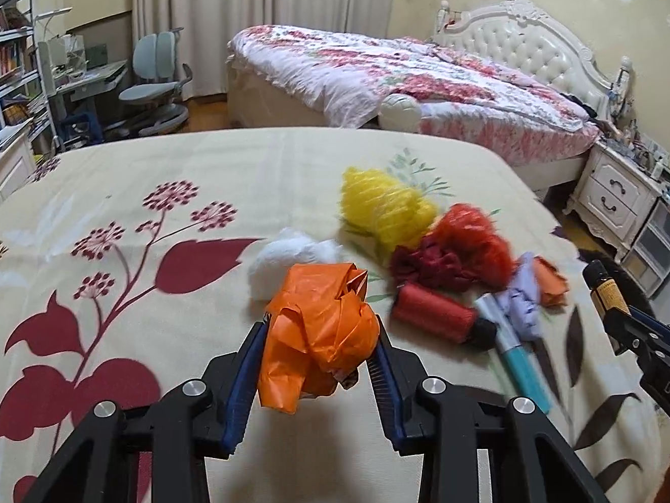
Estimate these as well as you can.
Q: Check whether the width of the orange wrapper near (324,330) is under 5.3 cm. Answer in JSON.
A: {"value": true}
